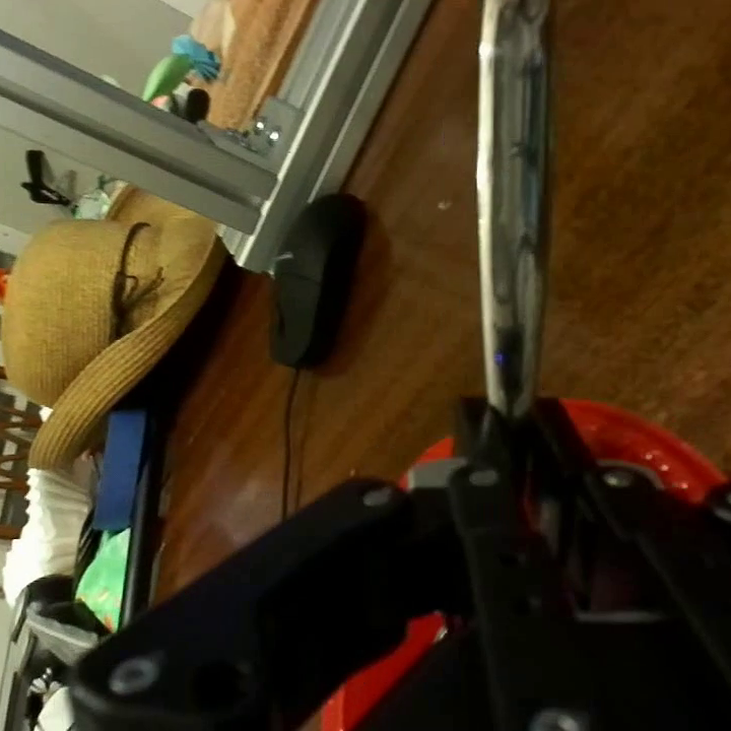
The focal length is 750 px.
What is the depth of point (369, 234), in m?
0.414
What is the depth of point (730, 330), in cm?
20.9
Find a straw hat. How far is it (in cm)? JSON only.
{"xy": [72, 367], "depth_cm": 58.9}
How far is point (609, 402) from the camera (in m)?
0.235
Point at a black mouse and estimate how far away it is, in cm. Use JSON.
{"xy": [316, 260], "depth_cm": 40.0}
